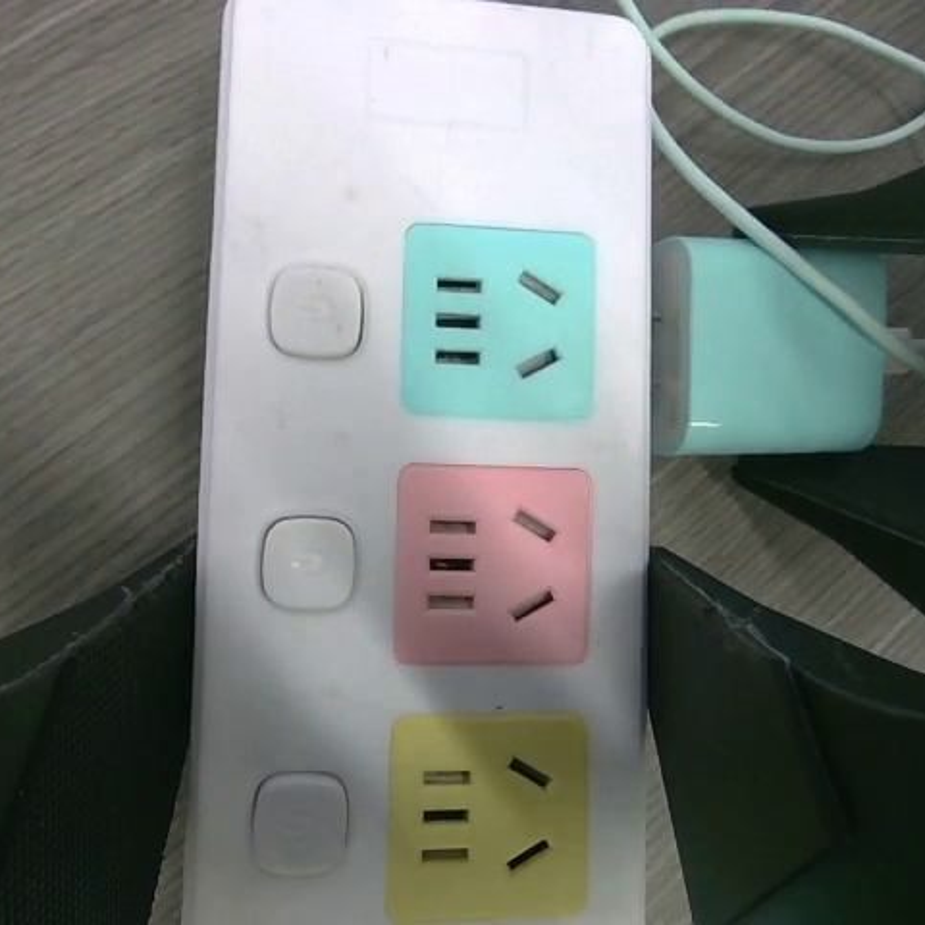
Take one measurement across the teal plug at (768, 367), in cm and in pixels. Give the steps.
Real size ~ 3.6 cm
Opposite edges: (768, 257), (768, 451)
Size in the image = 451 - 257 = 194 px
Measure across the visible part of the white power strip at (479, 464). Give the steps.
Real size ~ 7.5 cm
Opposite edges: (200, 461), (647, 466)
Size in the image = sqrt((647 - 200)**2 + (466 - 461)**2) = 447 px
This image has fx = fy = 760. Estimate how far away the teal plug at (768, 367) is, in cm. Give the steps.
Depth = focal length * real size / size in the image = 760 * 3.6 / 194 = 14.1 cm
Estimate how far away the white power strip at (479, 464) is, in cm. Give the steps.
Depth = focal length * real size / size in the image = 760 * 7.5 / 447 = 12.8 cm
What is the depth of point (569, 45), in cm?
13.2
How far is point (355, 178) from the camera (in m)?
0.126
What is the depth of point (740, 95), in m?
0.187
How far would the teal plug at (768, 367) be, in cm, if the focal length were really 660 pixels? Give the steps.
Depth = focal length * real size / size in the image = 660 * 3.6 / 194 = 12.2 cm
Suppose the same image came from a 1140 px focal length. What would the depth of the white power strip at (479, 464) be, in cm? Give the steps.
Depth = focal length * real size / size in the image = 1140 * 7.5 / 447 = 19.1 cm
